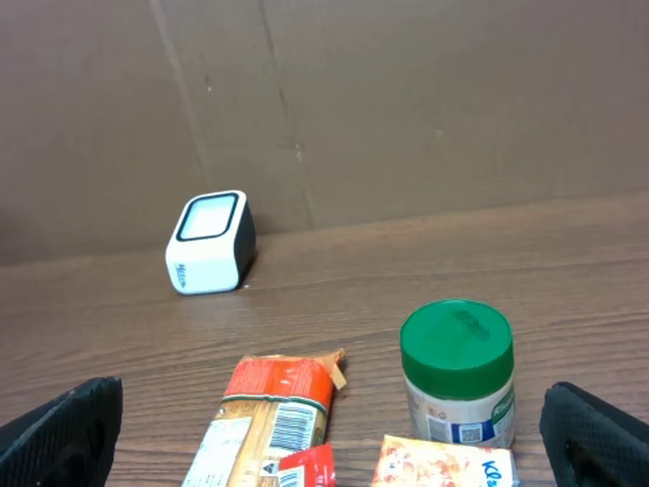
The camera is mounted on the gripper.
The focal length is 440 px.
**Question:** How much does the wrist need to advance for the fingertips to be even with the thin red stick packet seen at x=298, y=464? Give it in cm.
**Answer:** ~10.9 cm

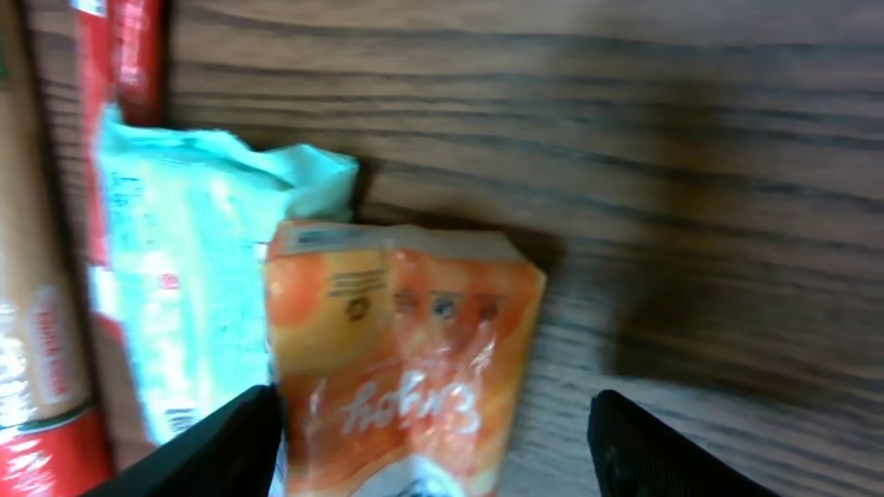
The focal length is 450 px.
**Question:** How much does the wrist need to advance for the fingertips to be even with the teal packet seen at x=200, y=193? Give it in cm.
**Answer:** ~2.7 cm

